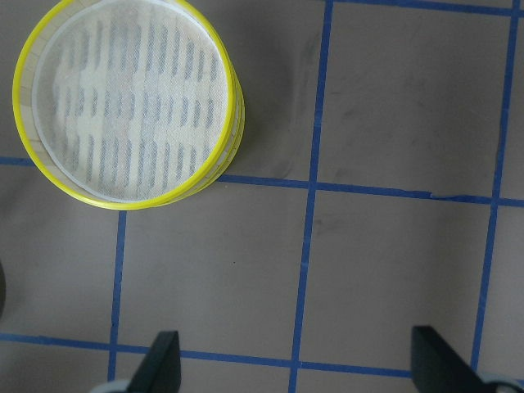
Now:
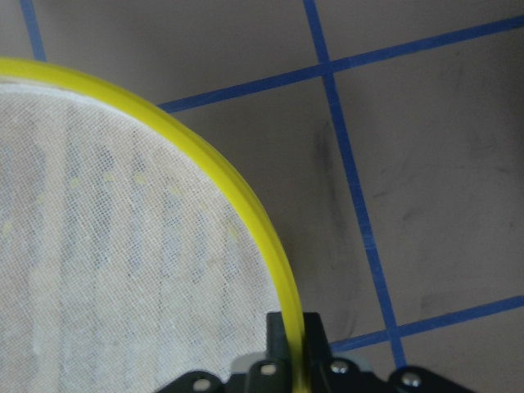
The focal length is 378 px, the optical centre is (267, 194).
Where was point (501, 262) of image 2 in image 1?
[398, 164]
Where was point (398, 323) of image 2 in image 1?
[317, 180]
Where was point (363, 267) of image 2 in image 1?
[308, 136]
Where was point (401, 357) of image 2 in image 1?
[312, 202]
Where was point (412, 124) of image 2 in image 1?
[372, 54]
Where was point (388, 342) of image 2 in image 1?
[307, 190]
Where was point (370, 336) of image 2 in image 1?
[297, 182]
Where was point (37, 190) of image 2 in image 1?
out of view
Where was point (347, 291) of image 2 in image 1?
[293, 148]
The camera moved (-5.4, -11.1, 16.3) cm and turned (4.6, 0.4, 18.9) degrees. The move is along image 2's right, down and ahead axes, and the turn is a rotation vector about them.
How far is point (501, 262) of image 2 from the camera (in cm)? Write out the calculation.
Match in image 1: (398, 164)
Lens distortion: small
With the camera's turn undone = (398, 164) rotated by (-4.6, -0.4, -18.9) degrees = (382, 154)
Disparity in x = 382 - 501 = -119 px
Pixels from centre = 382 - 267 = 115 px
Depth = (focal length * move right - pixels from centre * move ahead) / disparity = (378 * (-5.4) - 115 * 16.3) / (-119) = (-2041.2 - 1874.5) / (-119) = -3915.7 / (-119) = 32.9 cm
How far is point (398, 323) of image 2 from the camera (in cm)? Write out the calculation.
Match in image 1: (317, 180)
Lens distortion: small
With the camera's turn undone = (317, 180) rotated by (-4.6, -0.4, -18.9) degrees = (312, 195)
Disparity in y = 195 - 323 = -128 px
Pixels from centre = 195 - 194 = 1 px
Depth = (focal length * move down - pixels from centre * move ahead) / disparity = (378 * (-11.1) - 1 * 16.3) / (-128) = (-4195.8 - 16.3) / (-128) = -4212.1 / (-128) = 32.9 cm
